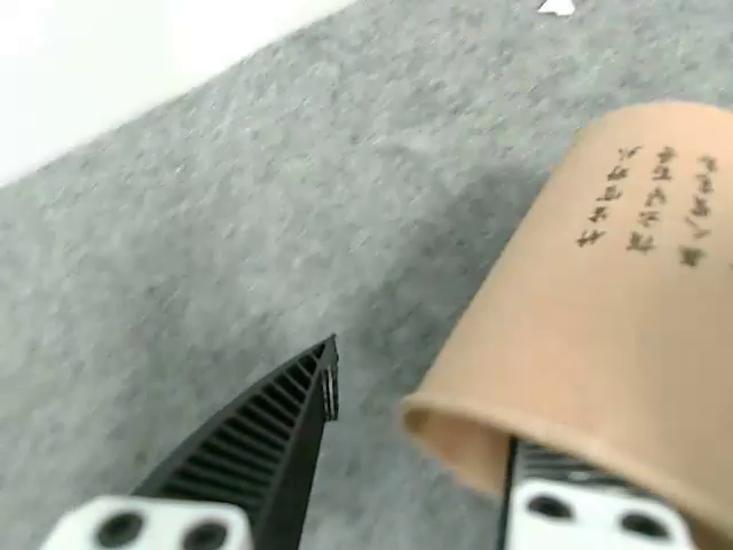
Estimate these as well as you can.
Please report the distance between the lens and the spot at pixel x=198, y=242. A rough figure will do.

About 19 centimetres.

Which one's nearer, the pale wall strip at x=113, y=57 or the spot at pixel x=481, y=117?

The spot at pixel x=481, y=117.

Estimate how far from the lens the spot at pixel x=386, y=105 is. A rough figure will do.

About 18 centimetres.

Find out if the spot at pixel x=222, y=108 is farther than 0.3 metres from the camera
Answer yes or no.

No.

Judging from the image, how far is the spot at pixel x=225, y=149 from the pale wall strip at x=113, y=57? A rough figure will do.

About 6 centimetres.

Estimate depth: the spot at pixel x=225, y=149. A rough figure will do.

About 20 centimetres.

